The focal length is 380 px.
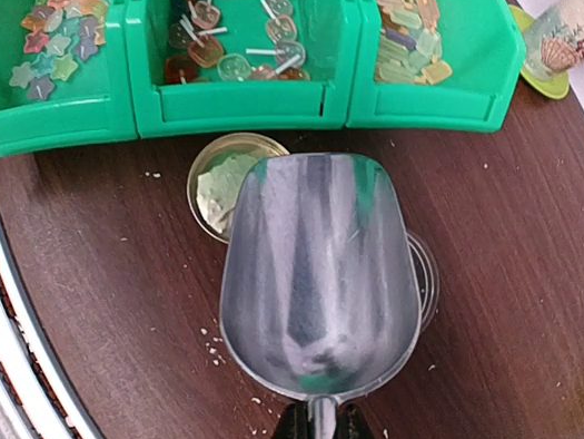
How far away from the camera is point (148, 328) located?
240mm

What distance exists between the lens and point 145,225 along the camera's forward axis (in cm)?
25.3

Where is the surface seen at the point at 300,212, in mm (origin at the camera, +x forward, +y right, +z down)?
(115, 3, -2)

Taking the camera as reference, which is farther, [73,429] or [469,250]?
[469,250]

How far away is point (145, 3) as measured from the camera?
0.16 metres

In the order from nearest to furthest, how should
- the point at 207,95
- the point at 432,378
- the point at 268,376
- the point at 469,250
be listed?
1. the point at 268,376
2. the point at 207,95
3. the point at 432,378
4. the point at 469,250

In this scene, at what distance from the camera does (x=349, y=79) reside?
0.20 meters

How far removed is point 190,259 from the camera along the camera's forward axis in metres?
0.26

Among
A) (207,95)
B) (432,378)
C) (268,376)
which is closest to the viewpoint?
(268,376)

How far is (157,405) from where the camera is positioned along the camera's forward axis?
0.23 meters

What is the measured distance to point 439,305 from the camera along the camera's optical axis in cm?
30.2

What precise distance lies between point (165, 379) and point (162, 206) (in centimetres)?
12.1

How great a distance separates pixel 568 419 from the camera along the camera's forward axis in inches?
12.69

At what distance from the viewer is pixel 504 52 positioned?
20.7cm

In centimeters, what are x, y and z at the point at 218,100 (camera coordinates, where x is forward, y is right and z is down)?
(19.6, -4.0, -6.4)

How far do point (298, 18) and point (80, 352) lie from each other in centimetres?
28.6

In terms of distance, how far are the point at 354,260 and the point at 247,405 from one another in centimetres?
19.1

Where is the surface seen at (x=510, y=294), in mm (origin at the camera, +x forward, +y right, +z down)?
(326, 215, 75)

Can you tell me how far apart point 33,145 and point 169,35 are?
11.6 cm

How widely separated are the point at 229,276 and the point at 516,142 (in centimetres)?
39.5

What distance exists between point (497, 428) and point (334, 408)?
0.33 meters

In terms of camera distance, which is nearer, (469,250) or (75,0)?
(75,0)
